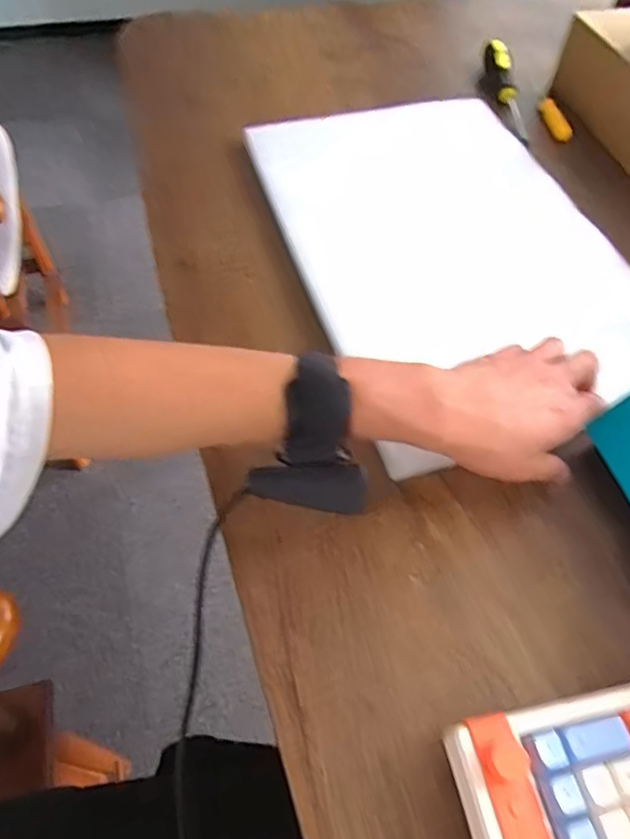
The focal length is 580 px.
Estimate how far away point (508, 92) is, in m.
0.72
